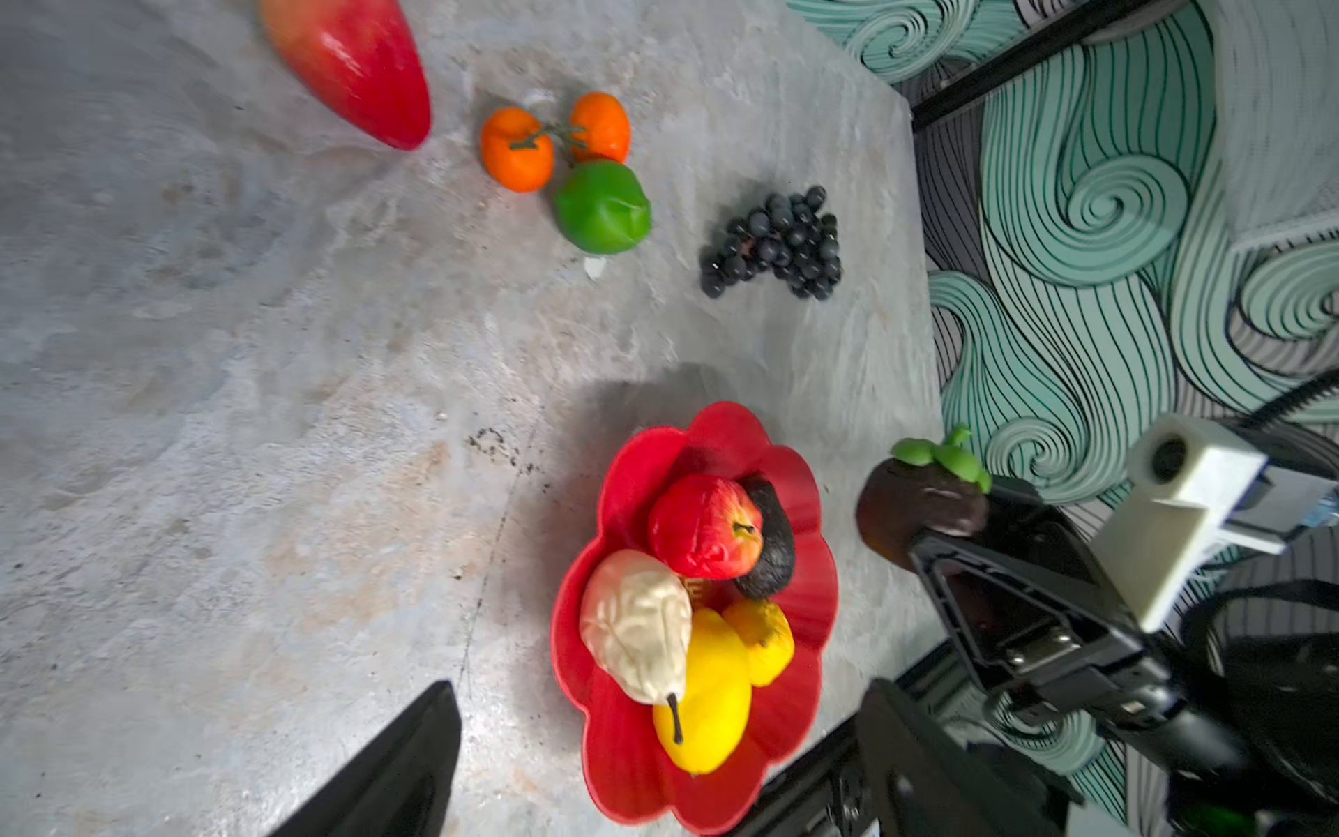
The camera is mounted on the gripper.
Is the red apple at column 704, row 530 too wide to fit in the gripper, which opens to 10 cm?

Nope.

Is the shiny bright green fruit at column 602, row 207 too wide to go between the gripper's fingers at their full opening of 4 cm?

Yep.

Up or down in the image: which way must the shiny bright green fruit at column 602, row 207 move to reach the fruit bowl at column 639, row 786?

Down.

camera frame: the location of the red apple at column 704, row 530 relative to the shiny bright green fruit at column 602, row 207, as left/right, up/down, forward/back distances?

Right by 6.3 cm, down by 18.6 cm, forward by 0.3 cm.

